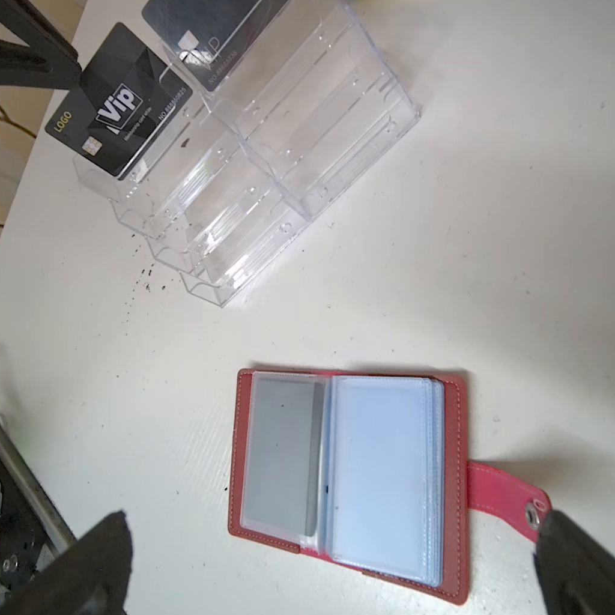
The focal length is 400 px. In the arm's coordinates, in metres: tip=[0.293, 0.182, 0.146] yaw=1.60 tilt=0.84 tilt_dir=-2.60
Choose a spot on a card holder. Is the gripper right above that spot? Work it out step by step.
Card holder: pixel (372, 474)
Spot straight below the gripper: (451, 474)
Error right in the picture ≈ -0.043 m
Error up in the picture ≈ -0.004 m
Picture right, in the arm's axes = (cos(yaw), sin(yaw)) = (cos(1.60), sin(1.60)) = (-0.029, 1.000)
Picture up, in the arm's axes = (-sin(yaw), cos(yaw)) = (-1.000, -0.029)
Move = error right × picture right + error up × picture up = -0.043 × (-0.029, 1.000) + (-0.004) × (-1.000, -0.029) = (0.005, -0.043) m
Target = tip + move = (0.293, 0.182) + (0.005, -0.043) = (0.298, 0.139) m
Distance to move = √(0.005² + (-0.043)²) = 0.043 m
Lined up (within 0.02 m)? 0.043 ≥ 0.02, so no
